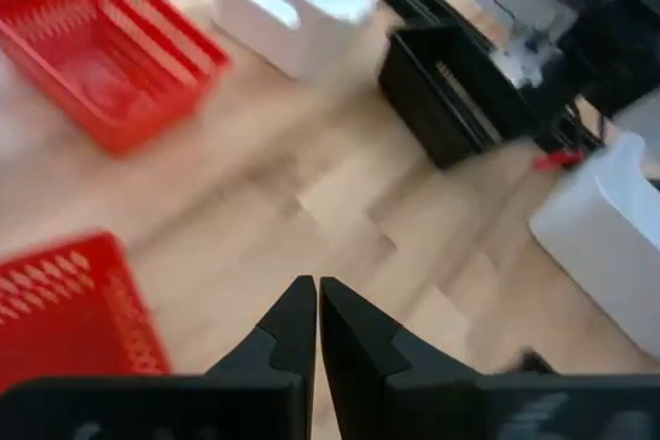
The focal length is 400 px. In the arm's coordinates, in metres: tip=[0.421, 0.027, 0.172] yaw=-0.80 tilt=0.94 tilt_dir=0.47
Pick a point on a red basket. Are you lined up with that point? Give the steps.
Red basket: pixel (10, 324)
Where the gripper would land if lowered straight down: (198, 380)
Offset right in the picture: about -0.108 m
Offset up in the picture: about 0.024 m
Picture right, in the arm's axes = (cos(yaw), sin(yaw)) = (cos(-0.80), sin(-0.80)) = (0.697, -0.717)
Picture up, in the arm's axes = (-sin(yaw), cos(yaw)) = (0.717, 0.697)
Move = offset right * picture right + offset up * picture up = -0.108 * (0.697, -0.717) + 0.024 * (0.717, 0.697) = (-0.058, 0.094) m
New position = tip + move = (0.421, 0.027) + (-0.058, 0.094) = (0.363, 0.121) m
Distance to move = sqrt((-0.058)^2 + 0.094^2) = 0.110 m
Lined up (within 0.02 m)? 0.110 >= 0.02, so no
